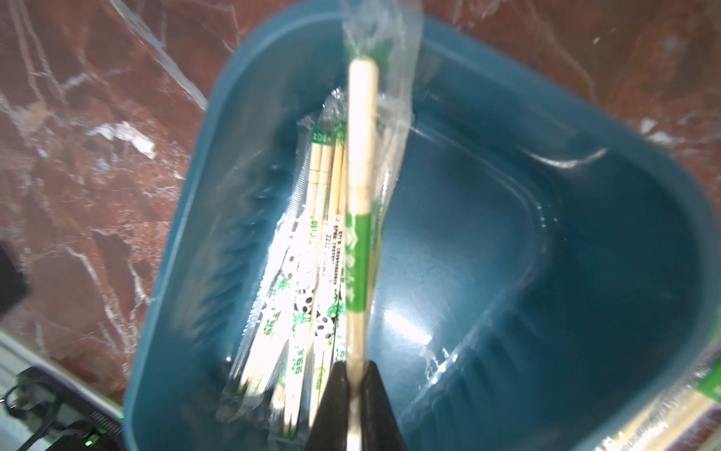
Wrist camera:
<question>Work out how far the surface at 622,131 is from the camera's viewpoint. Use inches. Number only.</question>
<answer>2.4</answer>
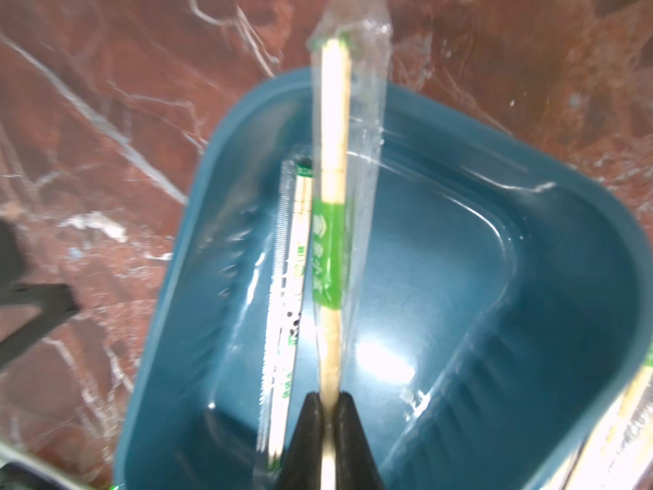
<question>Work out how far the surface at 371,265 is from the camera's viewpoint. Use inches. Number only.</question>
<answer>6.3</answer>
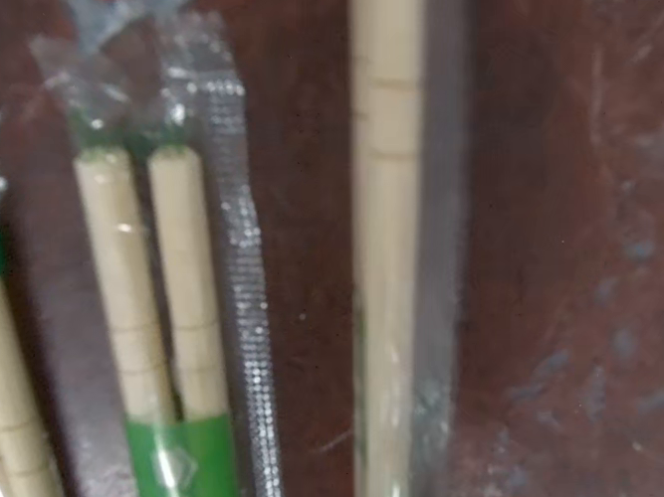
<question>Work out how far the surface at 557,3 is from the camera's viewpoint. Use inches. Number only.</question>
<answer>3.1</answer>
